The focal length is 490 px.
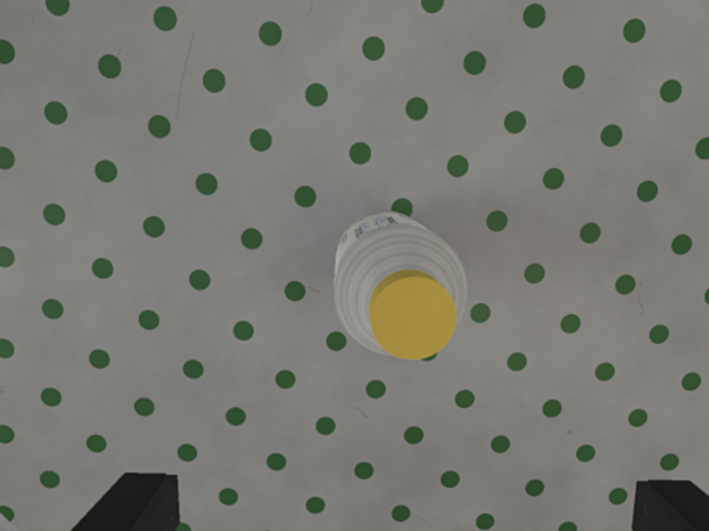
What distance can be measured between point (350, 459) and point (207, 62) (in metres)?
0.25

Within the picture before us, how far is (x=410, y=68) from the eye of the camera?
0.27 meters

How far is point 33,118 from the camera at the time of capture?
0.27 m

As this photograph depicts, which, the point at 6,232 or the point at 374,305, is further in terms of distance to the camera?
the point at 6,232

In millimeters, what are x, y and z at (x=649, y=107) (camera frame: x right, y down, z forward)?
(167, -89, 277)

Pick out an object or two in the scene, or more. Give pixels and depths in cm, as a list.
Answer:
- bottle (398, 285): 16.8 cm

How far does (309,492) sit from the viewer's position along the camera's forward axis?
317 millimetres

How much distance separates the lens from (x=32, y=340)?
293 mm

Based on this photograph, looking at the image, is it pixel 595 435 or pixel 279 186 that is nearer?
pixel 279 186

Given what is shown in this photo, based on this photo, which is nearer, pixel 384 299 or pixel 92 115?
pixel 384 299

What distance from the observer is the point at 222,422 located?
306mm

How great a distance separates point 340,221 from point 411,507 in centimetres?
19.3

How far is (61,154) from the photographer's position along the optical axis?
274mm

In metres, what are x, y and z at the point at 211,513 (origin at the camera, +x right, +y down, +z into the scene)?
(-0.093, 0.161, 0.318)

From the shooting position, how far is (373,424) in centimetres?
30.9

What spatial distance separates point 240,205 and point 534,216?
17.1cm

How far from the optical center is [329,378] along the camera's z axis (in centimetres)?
30.3

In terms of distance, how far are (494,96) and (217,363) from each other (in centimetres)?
22.5
